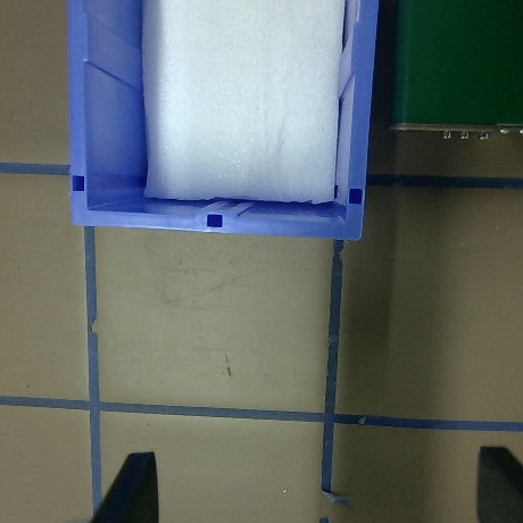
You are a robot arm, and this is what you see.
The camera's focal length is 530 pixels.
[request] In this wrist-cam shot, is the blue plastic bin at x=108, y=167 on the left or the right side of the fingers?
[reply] Left
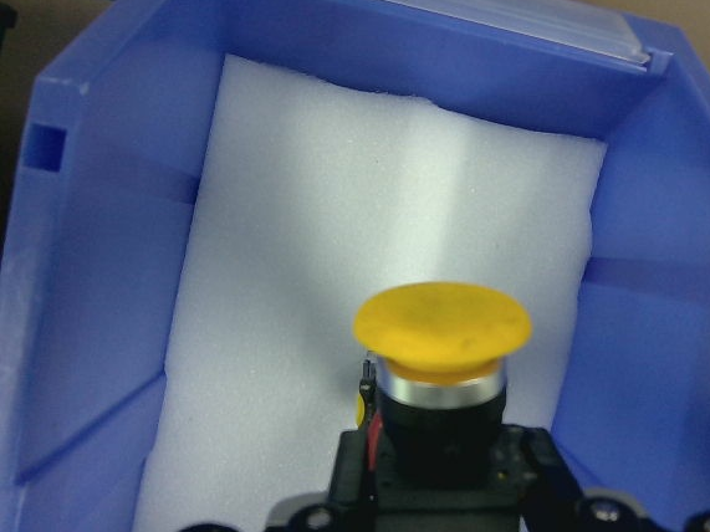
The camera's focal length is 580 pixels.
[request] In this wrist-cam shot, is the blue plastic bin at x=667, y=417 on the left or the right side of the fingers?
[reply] Right
